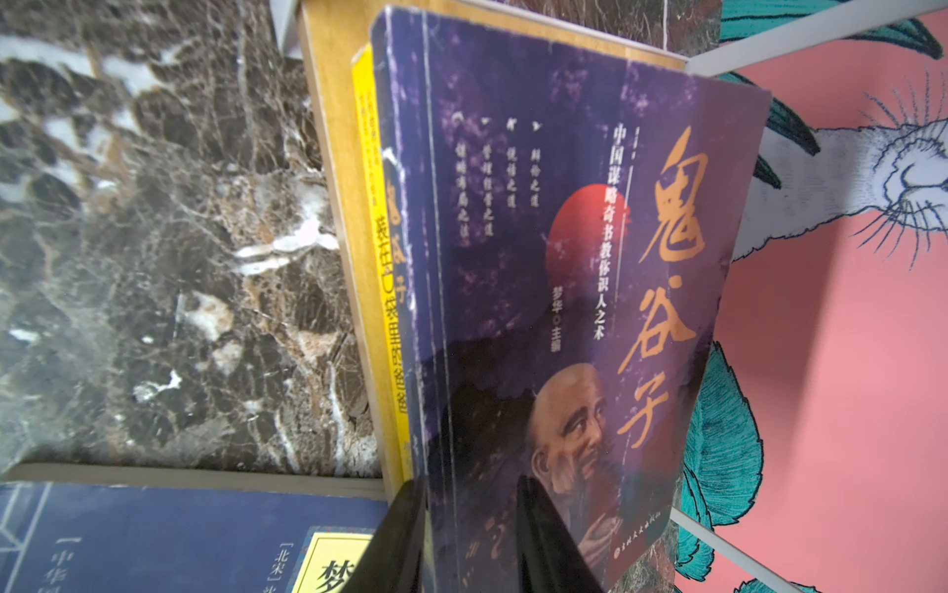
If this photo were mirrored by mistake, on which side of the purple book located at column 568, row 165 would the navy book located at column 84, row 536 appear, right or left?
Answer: right
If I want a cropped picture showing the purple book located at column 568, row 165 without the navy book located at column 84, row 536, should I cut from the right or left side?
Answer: left
